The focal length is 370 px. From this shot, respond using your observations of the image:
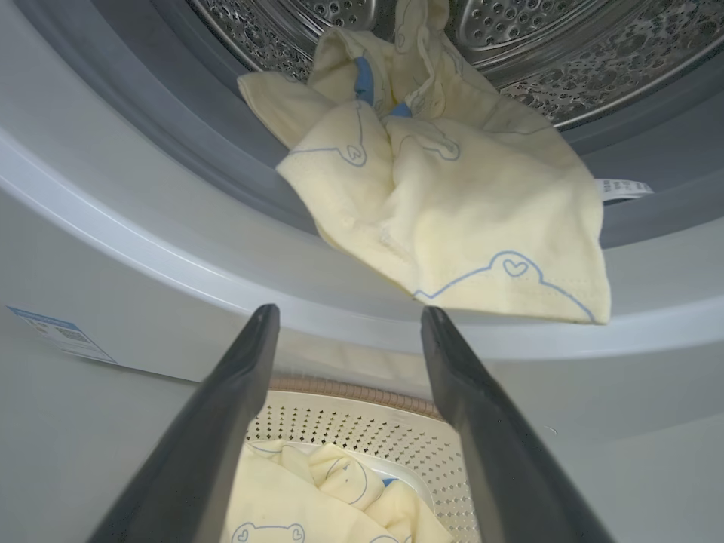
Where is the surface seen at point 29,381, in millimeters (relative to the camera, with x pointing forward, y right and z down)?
(392, -371, 124)

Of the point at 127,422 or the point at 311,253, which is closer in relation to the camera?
the point at 311,253

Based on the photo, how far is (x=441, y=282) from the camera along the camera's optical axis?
17.0cm

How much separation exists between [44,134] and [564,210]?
0.244 meters

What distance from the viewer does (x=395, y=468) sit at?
0.381 meters

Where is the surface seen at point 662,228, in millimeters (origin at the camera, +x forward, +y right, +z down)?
(168, 135, -19)

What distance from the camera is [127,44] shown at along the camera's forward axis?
0.468 ft

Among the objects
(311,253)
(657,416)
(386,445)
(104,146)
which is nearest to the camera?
(104,146)

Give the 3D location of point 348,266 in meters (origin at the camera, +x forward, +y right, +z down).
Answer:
(0.228, -0.009, -0.003)

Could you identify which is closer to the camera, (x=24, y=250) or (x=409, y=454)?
(x=24, y=250)

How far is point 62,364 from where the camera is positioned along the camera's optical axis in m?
0.410

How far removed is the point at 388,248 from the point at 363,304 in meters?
0.099

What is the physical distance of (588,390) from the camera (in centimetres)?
27.3

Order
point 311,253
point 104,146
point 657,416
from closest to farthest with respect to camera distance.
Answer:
1. point 104,146
2. point 311,253
3. point 657,416

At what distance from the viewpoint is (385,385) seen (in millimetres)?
327

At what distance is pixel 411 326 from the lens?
265 mm

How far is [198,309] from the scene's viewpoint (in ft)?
0.837

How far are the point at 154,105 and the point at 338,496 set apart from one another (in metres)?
0.328

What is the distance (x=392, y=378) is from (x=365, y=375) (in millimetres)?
23

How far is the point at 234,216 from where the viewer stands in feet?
0.669

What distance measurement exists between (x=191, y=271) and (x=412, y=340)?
158 mm

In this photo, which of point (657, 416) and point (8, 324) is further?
point (8, 324)

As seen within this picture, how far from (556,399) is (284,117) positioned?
0.927 ft
